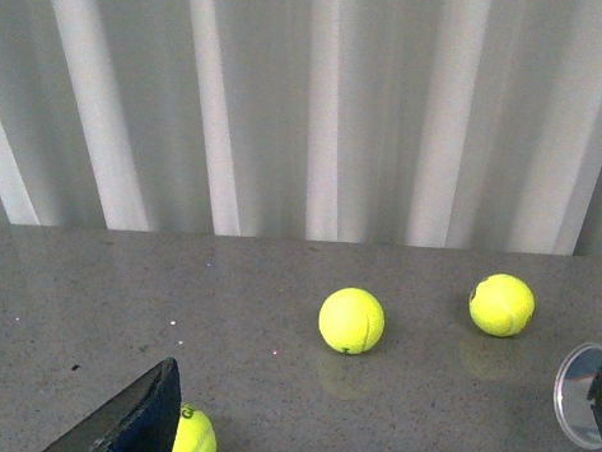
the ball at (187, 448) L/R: Left.
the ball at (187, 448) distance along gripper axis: 0.176 m.
